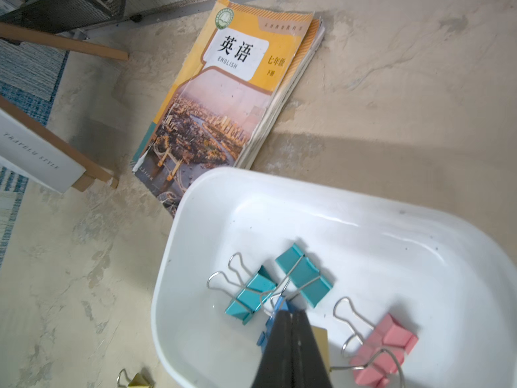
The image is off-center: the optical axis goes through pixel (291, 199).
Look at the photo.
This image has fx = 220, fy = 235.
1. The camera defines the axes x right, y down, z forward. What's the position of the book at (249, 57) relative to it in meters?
(-0.052, -0.161, 0.276)
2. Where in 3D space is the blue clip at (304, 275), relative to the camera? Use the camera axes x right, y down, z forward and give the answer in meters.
(0.013, 0.067, 0.207)
